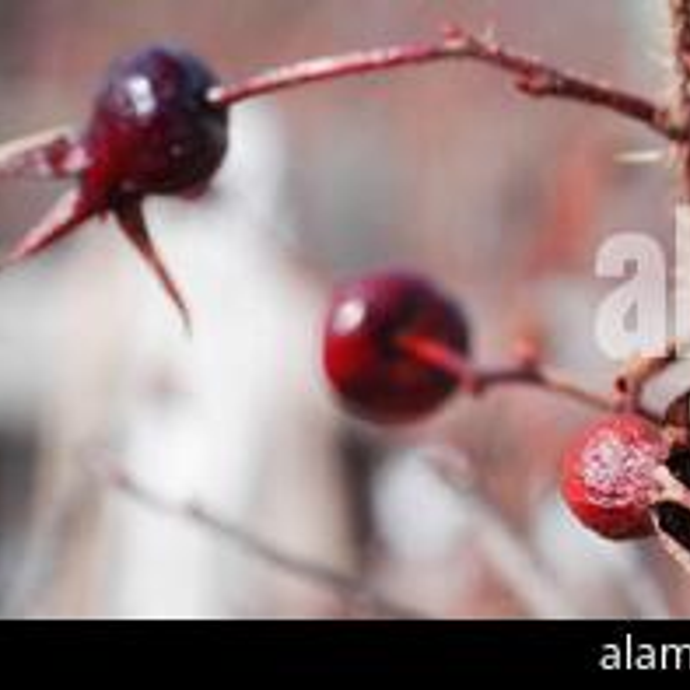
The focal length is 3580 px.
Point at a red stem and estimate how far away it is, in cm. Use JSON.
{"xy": [439, 54], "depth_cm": 27.2}
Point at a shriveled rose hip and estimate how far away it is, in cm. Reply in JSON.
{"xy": [646, 488], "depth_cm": 24.9}
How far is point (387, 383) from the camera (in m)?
0.334
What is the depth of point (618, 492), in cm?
25.1
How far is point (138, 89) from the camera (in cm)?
29.5
